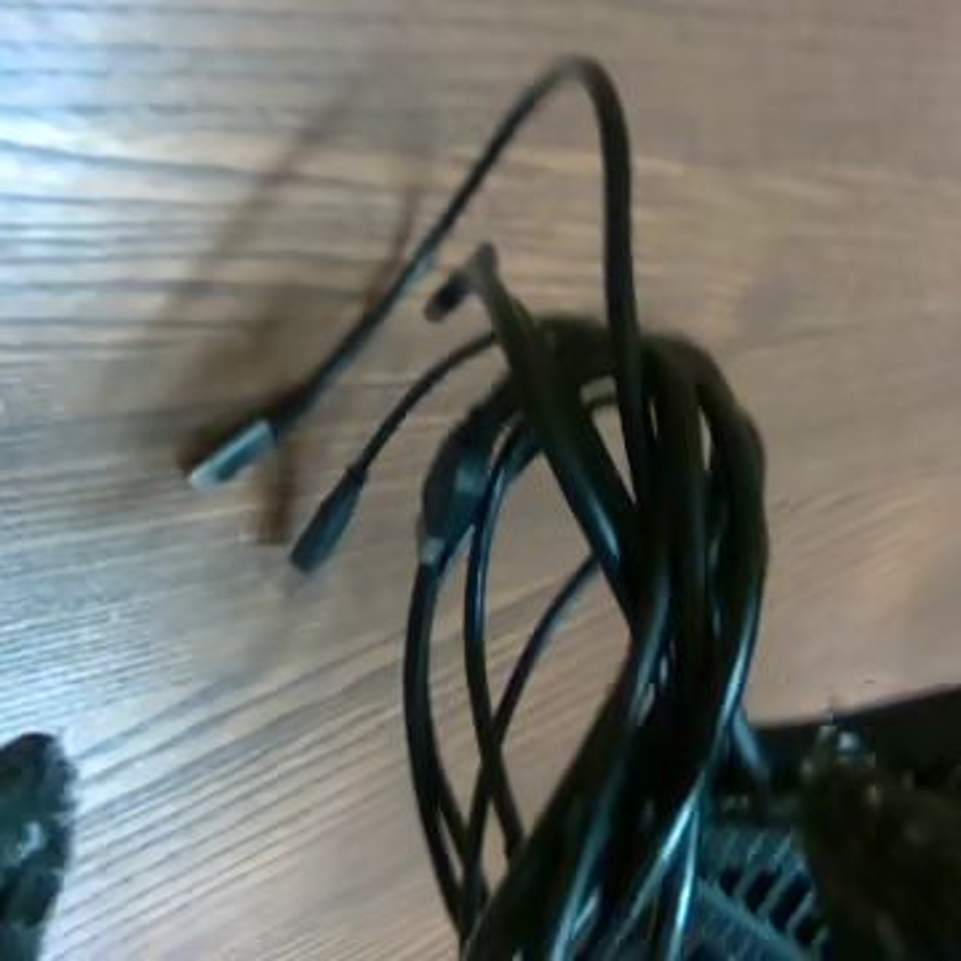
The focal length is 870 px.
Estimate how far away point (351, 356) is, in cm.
27.2
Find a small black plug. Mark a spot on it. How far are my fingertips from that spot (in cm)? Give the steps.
Where the fingertips would meet: pixel (442, 788), depth ≈ 9.5 cm
Small black plug: pixel (321, 535), depth ≈ 28.4 cm
Forward = object depth − fingertip depth = 28.4 − 9.5 = 18.9 cm
Right of the fingertips ≈ -4.1 cm
Down from the fingertips ≈ -1.6 cm
Straight-line distance = √(forward² + right² + down²) = √(18.9² + (-4.1)² + (-1.6)²) = 19.4 cm
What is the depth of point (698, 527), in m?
0.12
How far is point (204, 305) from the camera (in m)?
0.24
